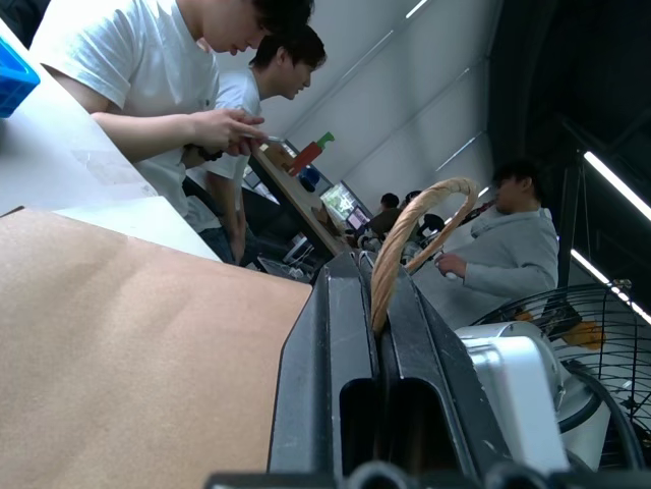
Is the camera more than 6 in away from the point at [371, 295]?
no
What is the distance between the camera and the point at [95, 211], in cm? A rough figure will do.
The depth is 43 cm.
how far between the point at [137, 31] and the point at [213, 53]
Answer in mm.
About 210 mm.
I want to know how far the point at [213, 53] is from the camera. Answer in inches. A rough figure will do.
Somewhere near 37 in.
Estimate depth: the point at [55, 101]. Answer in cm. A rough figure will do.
The camera is 53 cm from the point at [55, 101].
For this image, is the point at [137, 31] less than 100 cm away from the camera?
yes
